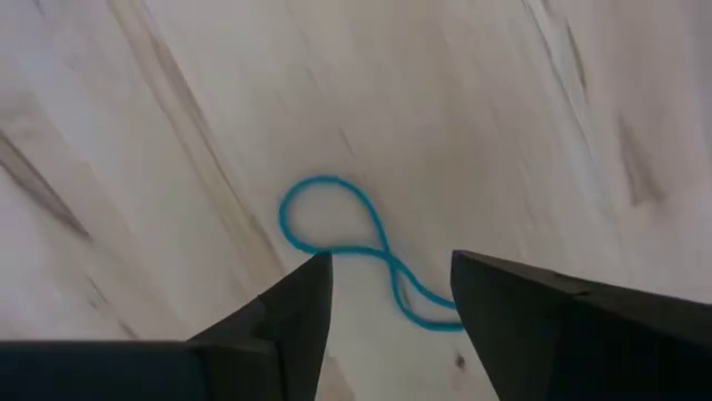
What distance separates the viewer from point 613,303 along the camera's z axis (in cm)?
5.8

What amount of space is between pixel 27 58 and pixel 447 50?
0.461 ft

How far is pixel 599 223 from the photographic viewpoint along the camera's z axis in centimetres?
15.1

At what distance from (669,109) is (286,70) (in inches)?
5.95

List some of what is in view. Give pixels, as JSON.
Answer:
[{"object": "single teal band", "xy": [339, 227]}]

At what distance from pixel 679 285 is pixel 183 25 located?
9.05 inches

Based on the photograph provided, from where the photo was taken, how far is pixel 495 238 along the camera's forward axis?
14.7 centimetres

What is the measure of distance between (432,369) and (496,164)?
3.63 inches

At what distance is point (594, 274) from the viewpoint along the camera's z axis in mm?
156

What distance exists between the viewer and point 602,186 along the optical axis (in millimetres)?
147

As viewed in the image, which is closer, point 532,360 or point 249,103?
point 532,360

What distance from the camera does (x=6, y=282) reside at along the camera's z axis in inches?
5.14

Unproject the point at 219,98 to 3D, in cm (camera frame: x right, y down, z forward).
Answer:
(-4.8, -3.6, 12.5)

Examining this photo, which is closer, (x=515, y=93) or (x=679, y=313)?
(x=679, y=313)

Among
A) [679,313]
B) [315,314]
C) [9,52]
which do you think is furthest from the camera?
[9,52]

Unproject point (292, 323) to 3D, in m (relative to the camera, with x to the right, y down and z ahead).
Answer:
(-0.012, 0.023, 0.069)

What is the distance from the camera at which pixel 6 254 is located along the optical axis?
0.13 metres

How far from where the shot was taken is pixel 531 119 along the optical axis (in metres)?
0.14
